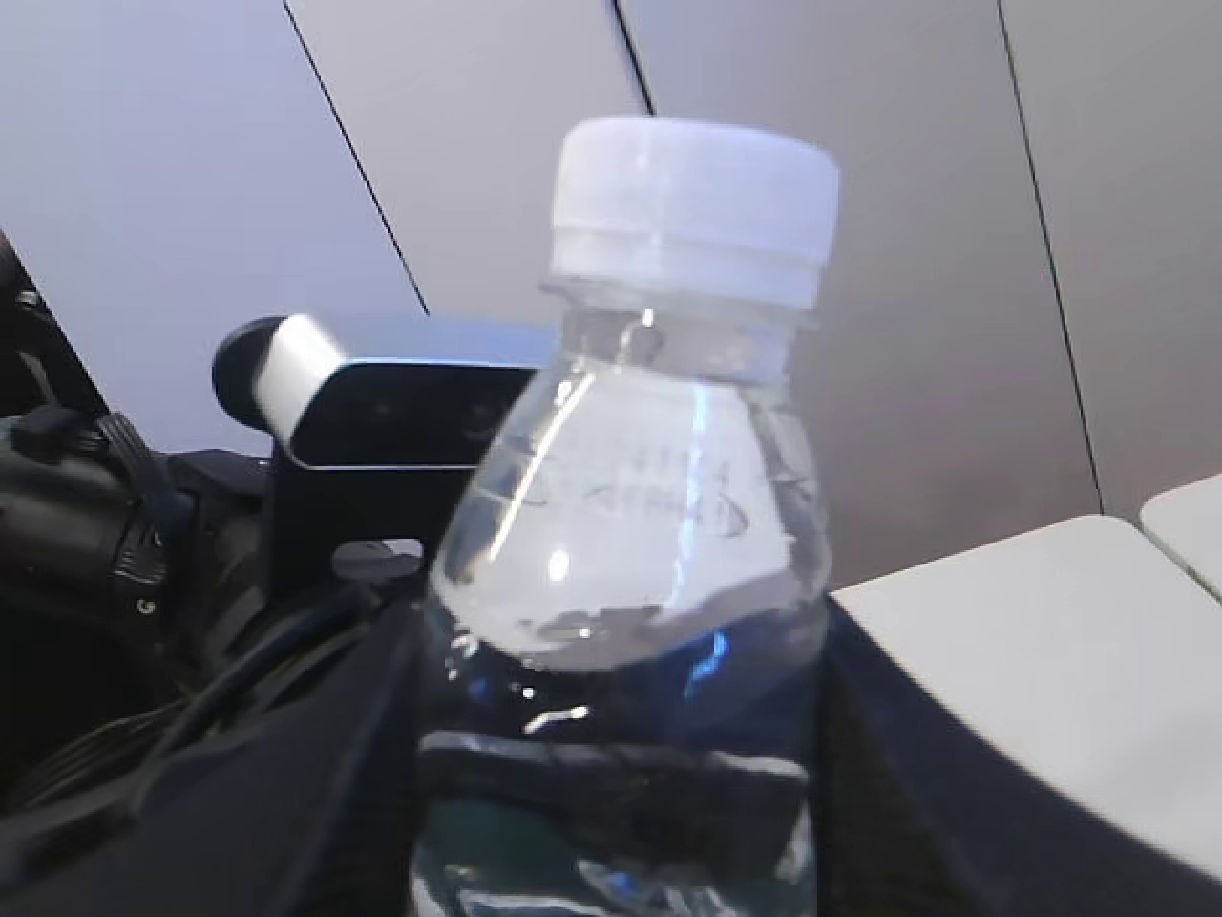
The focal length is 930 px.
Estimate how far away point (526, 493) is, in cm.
9.5
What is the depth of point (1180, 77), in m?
1.12
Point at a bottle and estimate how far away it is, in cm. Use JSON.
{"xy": [625, 621], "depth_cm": 8.8}
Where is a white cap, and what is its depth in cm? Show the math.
Position in the image: (701, 209)
Opposite edges: (555, 189), (834, 225)
Apparent span = √((834 − 555)² + (225 − 189)²) = 281 px
Actual span ≈ 3.0 cm
Depth = focal length × actual span ÷ apparent span = 930 × 3.0 ÷ 281 = 9.9 cm
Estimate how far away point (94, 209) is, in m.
1.19
